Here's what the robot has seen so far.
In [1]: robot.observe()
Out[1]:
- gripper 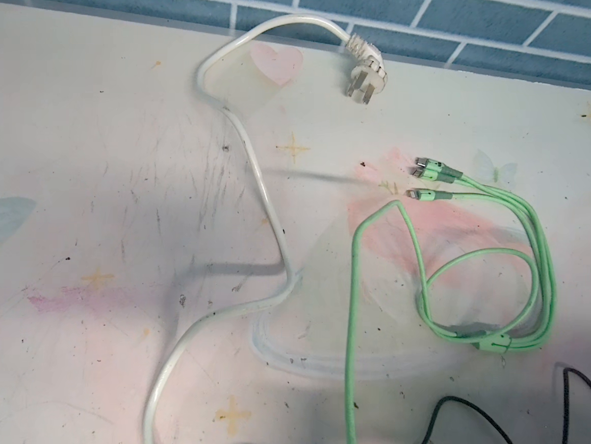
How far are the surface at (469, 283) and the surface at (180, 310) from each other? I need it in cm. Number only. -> 24.0
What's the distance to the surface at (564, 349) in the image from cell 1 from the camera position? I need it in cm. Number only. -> 30.8
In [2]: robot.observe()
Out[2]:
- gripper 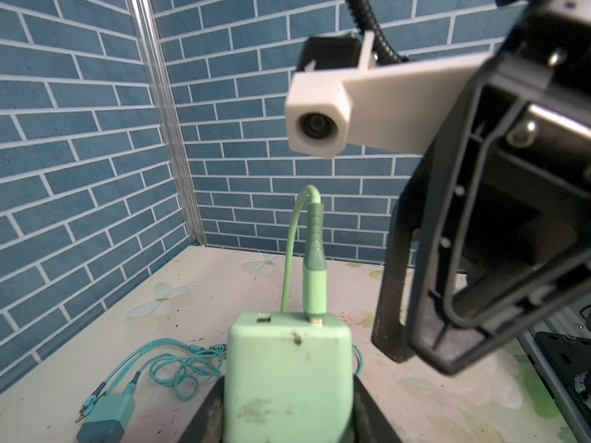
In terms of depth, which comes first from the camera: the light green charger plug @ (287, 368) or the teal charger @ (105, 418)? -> light green charger plug
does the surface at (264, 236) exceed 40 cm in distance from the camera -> yes
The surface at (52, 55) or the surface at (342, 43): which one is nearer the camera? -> surface at (342, 43)
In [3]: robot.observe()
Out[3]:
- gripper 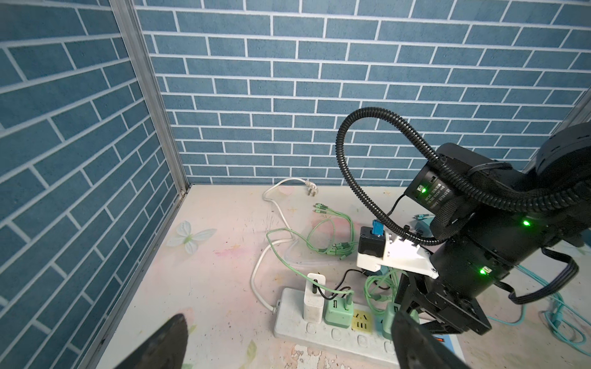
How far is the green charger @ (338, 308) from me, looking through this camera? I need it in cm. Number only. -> 33.6
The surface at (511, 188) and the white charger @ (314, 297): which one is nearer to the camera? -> surface at (511, 188)
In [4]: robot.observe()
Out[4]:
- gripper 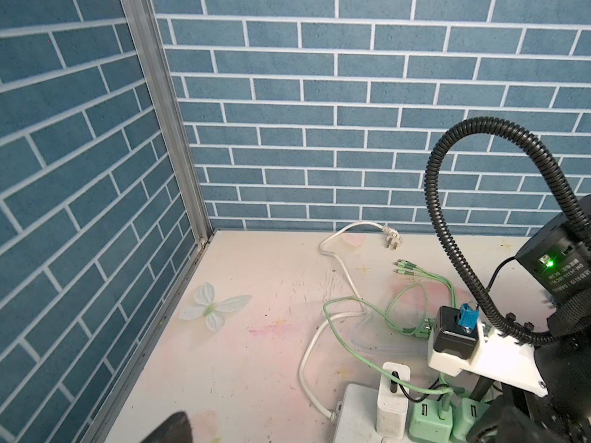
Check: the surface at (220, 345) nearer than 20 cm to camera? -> no
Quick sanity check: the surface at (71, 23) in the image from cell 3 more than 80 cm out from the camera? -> no
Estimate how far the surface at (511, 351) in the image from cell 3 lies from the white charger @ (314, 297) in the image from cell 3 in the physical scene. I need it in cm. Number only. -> 36.6
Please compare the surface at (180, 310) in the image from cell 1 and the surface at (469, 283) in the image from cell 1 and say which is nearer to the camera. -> surface at (180, 310) in the image from cell 1
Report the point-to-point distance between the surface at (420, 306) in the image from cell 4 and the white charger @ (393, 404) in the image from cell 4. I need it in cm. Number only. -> 23.5
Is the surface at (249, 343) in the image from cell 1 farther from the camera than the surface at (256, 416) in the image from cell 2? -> yes
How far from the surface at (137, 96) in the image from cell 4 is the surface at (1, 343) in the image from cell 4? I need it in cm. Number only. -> 38.5
